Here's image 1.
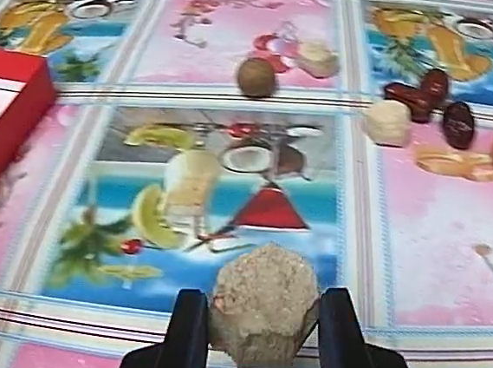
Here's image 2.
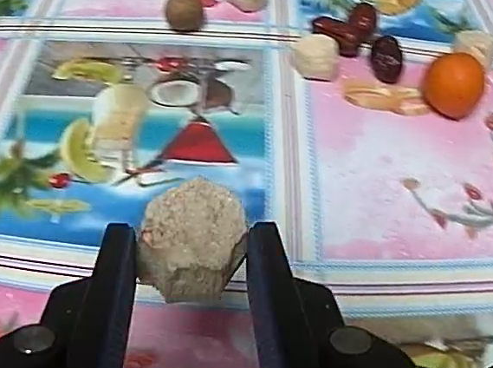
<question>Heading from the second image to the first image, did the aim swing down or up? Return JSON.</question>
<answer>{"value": "up"}</answer>
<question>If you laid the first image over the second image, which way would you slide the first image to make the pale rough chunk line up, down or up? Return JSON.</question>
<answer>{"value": "up"}</answer>
